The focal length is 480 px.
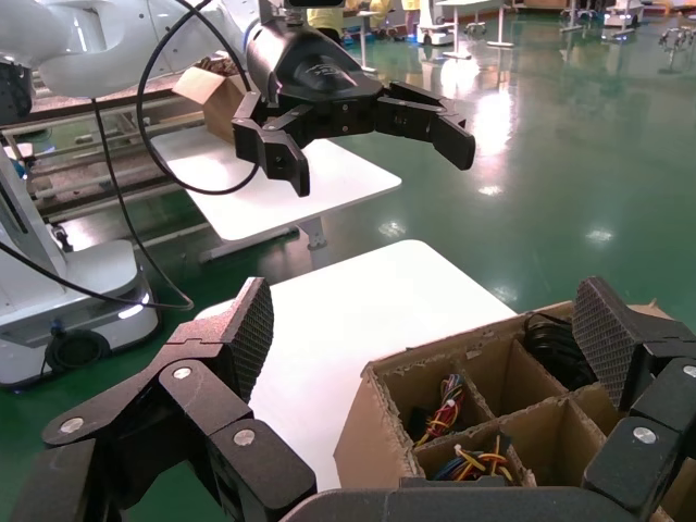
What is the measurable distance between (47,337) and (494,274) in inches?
66.42

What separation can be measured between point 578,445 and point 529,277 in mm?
1645

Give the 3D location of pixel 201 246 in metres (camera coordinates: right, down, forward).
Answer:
(-0.700, -0.070, 2.366)

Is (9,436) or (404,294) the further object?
(9,436)

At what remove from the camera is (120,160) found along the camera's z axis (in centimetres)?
230.4

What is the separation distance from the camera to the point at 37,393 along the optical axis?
5.596 ft

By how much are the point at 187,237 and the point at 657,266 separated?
2.204 meters

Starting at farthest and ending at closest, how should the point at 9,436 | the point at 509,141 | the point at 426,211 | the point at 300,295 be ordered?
1. the point at 509,141
2. the point at 426,211
3. the point at 9,436
4. the point at 300,295

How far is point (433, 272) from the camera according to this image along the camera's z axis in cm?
102.7

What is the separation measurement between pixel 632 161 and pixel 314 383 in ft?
9.225

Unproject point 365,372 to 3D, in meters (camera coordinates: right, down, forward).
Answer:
(0.019, 0.114, 0.484)

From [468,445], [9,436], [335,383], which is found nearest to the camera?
[468,445]

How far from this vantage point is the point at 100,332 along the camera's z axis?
1744 mm

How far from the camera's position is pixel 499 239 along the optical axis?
2.231m

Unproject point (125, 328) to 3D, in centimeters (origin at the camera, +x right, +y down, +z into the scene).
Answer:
(-80.1, 24.7, 178.9)

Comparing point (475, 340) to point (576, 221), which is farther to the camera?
point (576, 221)

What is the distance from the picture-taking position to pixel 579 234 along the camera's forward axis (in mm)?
2198

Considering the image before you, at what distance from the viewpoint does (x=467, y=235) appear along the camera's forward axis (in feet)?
7.529

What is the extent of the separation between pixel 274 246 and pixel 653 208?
1.943m

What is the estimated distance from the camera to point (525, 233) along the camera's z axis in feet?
7.401

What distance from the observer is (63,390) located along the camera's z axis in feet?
5.569

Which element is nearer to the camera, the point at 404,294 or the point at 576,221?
the point at 404,294

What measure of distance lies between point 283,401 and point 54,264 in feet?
4.099
